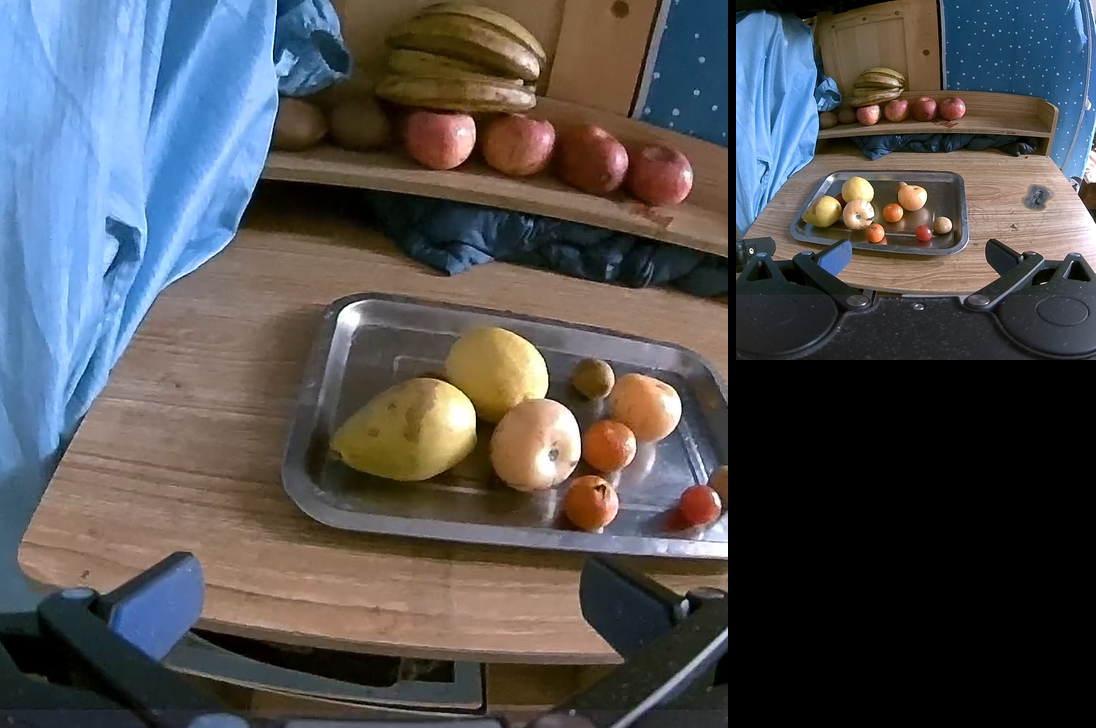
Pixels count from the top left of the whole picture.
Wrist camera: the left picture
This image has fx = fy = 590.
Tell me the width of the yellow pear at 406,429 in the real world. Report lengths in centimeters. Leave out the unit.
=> 6.9
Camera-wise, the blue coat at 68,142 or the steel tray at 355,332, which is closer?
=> blue coat
